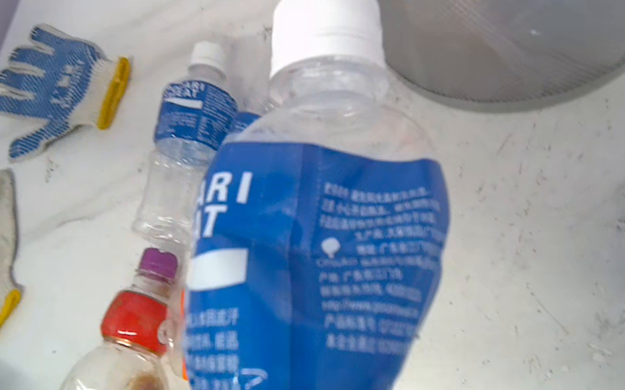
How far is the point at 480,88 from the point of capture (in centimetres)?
29.6

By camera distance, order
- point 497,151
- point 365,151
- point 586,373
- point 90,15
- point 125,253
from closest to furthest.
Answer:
point 365,151 < point 586,373 < point 497,151 < point 125,253 < point 90,15

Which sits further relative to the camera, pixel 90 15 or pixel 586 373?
pixel 90 15

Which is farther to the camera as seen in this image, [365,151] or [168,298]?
[168,298]

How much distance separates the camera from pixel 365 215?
0.246ft

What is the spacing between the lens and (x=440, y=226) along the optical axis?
0.266 feet

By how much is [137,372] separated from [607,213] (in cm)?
32.0

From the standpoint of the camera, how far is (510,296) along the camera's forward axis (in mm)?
294

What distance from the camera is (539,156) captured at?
309mm

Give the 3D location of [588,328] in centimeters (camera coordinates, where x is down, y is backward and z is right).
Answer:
(7.1, -27.6, 15.6)

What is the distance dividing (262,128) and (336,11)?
31 millimetres

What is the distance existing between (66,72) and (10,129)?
0.101 m

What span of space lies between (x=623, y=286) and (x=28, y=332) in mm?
484

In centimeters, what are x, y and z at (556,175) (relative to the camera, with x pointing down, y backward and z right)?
(-1.2, -30.3, 15.2)

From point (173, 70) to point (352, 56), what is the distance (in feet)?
1.290

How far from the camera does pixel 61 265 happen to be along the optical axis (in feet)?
1.417

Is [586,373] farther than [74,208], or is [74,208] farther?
[74,208]

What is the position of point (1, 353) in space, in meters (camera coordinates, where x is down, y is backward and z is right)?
(0.147, -0.430, -0.309)

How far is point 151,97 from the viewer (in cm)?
44.6

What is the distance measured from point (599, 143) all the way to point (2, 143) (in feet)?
1.937

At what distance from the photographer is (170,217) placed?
333mm

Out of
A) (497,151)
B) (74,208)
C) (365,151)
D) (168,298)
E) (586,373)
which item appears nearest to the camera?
(365,151)

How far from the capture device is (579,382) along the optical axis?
0.889 feet
